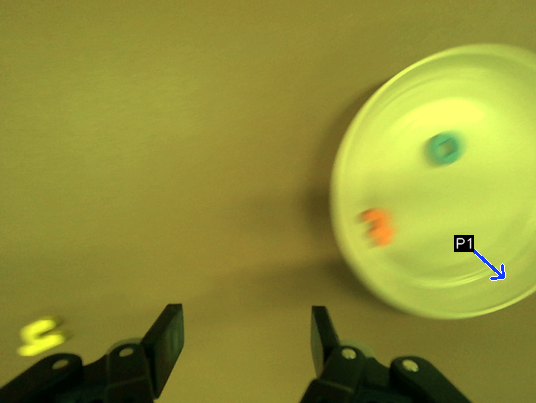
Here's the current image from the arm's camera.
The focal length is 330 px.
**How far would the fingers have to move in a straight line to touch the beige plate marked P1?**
8.8 inches

